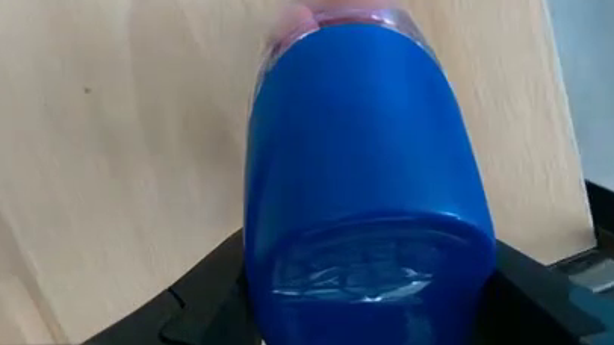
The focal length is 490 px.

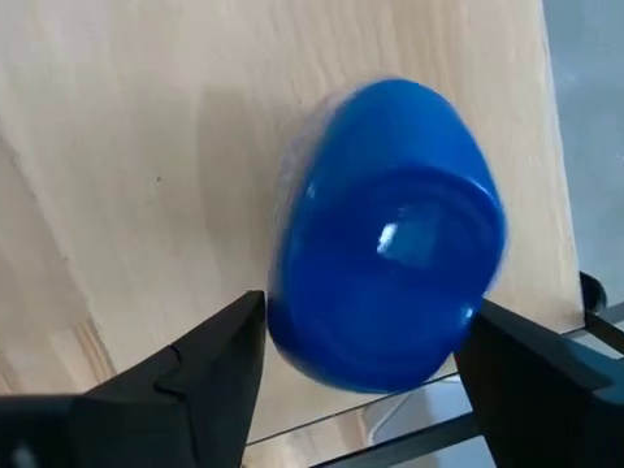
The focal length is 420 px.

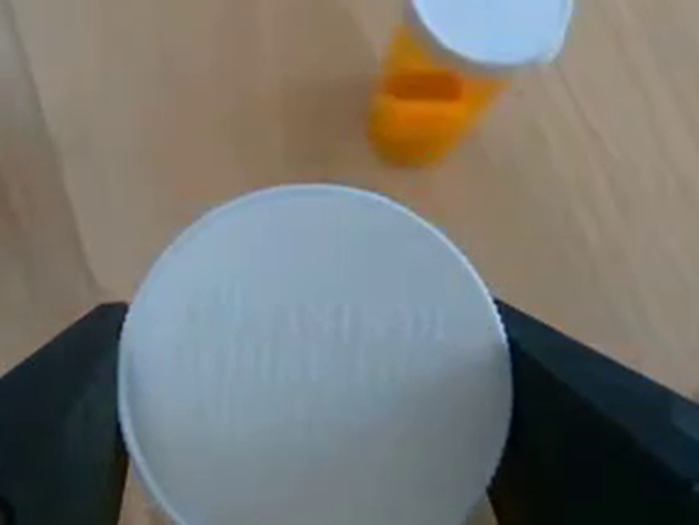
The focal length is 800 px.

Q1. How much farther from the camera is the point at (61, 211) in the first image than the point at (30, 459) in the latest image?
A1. 9.8 cm

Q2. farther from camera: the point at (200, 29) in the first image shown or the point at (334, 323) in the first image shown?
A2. the point at (200, 29) in the first image shown

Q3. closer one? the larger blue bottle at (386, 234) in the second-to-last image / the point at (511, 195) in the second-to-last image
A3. the larger blue bottle at (386, 234) in the second-to-last image

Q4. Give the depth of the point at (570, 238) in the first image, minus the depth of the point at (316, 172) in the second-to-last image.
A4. 10.6 cm

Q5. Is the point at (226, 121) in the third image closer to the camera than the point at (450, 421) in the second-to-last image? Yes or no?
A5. no

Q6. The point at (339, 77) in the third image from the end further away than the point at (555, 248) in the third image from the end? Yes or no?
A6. no

